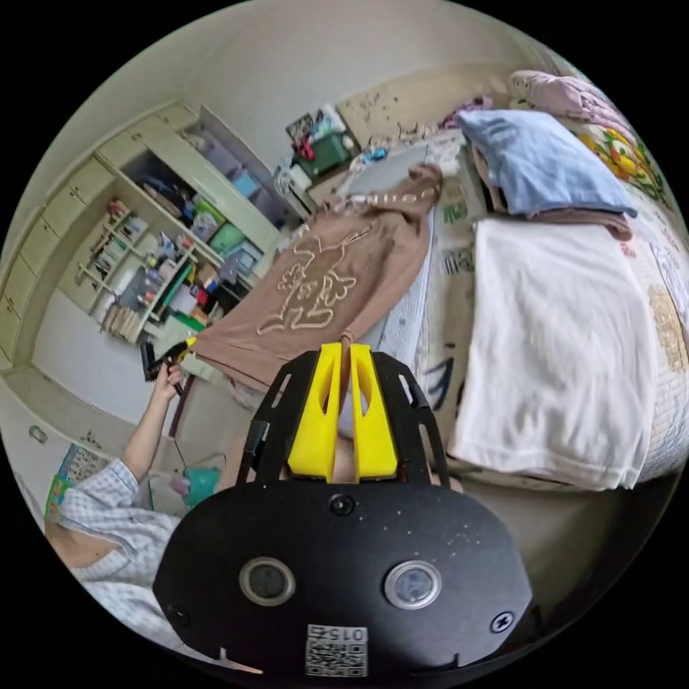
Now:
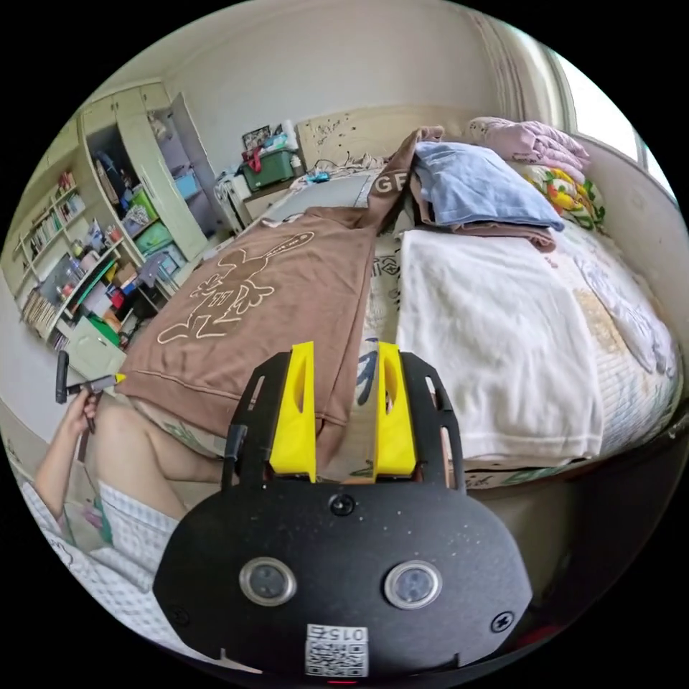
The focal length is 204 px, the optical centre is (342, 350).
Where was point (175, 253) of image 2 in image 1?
[250, 248]
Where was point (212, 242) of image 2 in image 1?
[283, 232]
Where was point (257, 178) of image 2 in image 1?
[313, 165]
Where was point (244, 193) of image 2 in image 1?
[304, 182]
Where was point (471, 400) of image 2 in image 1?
[530, 420]
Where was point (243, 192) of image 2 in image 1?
[303, 181]
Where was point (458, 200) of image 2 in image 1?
[529, 185]
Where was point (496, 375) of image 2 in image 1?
[557, 398]
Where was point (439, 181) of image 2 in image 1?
[505, 163]
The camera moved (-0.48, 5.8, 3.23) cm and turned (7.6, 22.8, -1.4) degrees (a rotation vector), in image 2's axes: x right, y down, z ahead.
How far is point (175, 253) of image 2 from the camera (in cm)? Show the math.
Same point in image 1: (250, 248)
Lens distortion: too large to triangulate
Depth by eye ≈ 198.2 cm
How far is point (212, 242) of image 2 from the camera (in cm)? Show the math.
Same point in image 1: (283, 232)
Lens distortion: too large to triangulate
Depth by eye ≈ 247.5 cm
